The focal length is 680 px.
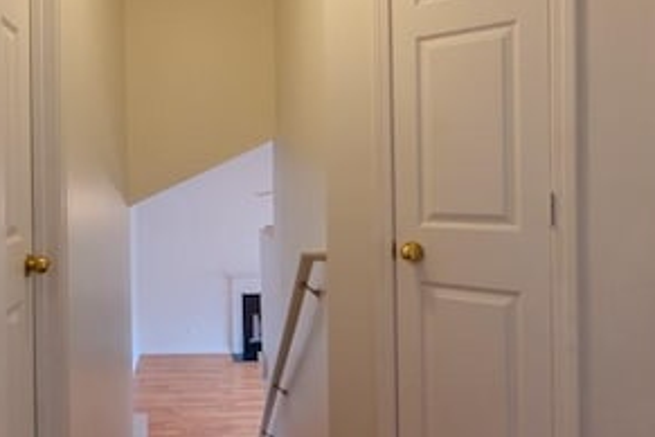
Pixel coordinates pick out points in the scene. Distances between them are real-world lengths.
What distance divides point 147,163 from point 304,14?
4.70ft

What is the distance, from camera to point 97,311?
265 centimetres

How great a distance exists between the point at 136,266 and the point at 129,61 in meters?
4.45

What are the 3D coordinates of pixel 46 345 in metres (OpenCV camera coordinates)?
(-0.84, 0.38, 1.96)

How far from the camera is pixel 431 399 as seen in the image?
2.29 metres

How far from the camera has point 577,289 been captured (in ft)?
6.55

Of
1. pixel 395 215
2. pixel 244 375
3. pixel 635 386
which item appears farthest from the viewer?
pixel 244 375

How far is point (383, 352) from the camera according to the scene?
7.68 ft

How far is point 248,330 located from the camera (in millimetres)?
7979

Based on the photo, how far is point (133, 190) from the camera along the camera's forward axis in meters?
3.85

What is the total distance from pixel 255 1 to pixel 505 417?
276 cm

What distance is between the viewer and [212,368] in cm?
754

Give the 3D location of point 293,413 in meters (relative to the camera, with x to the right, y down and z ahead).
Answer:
(-0.19, 0.97, 3.50)

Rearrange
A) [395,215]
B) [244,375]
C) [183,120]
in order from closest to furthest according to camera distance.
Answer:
1. [395,215]
2. [183,120]
3. [244,375]

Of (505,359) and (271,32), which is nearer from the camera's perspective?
(505,359)

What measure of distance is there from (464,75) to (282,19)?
181 centimetres

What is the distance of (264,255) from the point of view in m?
5.83

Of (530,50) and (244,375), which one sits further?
(244,375)

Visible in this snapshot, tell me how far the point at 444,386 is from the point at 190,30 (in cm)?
257

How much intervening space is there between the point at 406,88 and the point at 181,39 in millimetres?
2051

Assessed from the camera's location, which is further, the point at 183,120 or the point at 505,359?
the point at 183,120

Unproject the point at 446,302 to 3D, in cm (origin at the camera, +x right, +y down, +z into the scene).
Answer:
(35, 26, 223)

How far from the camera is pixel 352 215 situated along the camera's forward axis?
7.94 ft
